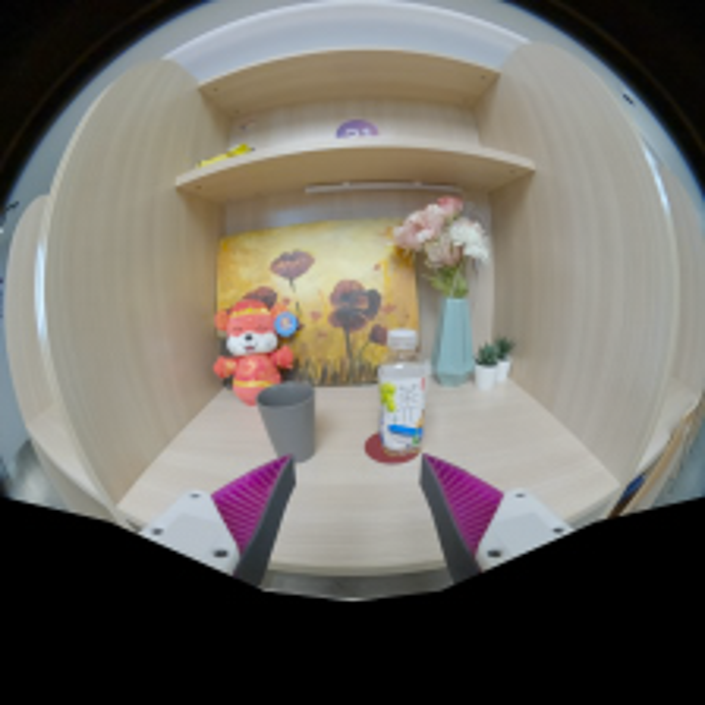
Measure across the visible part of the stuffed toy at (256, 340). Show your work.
True span ≈ 21.2 cm
Edge pixels: (256, 300), (256, 398)
Span in pixels = 398 − 300 = 98 px
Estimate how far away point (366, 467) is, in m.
0.372
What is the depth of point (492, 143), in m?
0.493
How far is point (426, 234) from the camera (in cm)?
47.5
